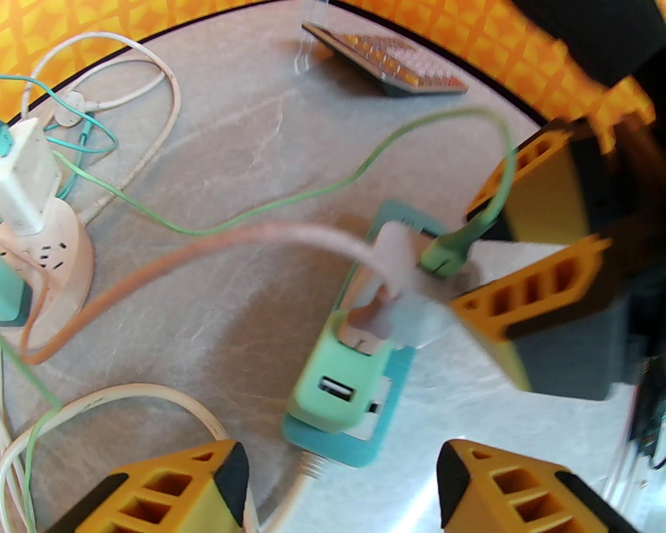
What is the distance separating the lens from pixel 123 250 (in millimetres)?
197

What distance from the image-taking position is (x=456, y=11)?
1.327 ft

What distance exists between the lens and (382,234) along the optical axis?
13.7 cm

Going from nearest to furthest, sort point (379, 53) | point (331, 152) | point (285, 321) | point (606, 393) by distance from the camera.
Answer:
point (606, 393), point (285, 321), point (331, 152), point (379, 53)

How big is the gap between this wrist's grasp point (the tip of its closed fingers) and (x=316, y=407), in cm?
1.8

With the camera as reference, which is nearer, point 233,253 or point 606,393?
point 606,393

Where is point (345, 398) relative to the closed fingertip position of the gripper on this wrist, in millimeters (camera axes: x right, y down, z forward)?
(9, -6, 20)

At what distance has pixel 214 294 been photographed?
19.8 centimetres

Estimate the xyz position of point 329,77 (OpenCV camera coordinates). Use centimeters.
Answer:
(-0.4, -21.1, 32.3)

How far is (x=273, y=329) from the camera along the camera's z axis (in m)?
0.196

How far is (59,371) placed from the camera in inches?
6.01

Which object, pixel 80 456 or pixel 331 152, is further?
pixel 331 152

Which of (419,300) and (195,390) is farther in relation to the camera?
(195,390)

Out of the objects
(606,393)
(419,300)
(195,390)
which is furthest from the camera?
(195,390)

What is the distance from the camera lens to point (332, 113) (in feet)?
0.963

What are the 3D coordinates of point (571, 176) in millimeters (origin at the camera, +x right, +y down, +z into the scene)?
(93, -40, 107)

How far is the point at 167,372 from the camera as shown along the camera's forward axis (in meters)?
0.172

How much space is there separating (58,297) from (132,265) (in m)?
0.059

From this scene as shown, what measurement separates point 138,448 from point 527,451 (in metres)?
0.246

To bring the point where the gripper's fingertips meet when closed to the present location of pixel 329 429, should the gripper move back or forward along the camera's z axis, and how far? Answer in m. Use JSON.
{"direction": "forward", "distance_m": 0.025}

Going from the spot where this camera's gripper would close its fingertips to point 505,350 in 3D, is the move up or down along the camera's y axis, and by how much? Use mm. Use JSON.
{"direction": "up", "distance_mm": 26}

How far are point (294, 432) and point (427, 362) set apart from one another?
9.8cm

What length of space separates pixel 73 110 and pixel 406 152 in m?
0.314

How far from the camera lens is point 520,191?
124mm

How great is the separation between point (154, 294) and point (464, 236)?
0.562ft

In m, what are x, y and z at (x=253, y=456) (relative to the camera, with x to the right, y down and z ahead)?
(-0.042, 0.093, 0.162)

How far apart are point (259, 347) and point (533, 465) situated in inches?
6.07
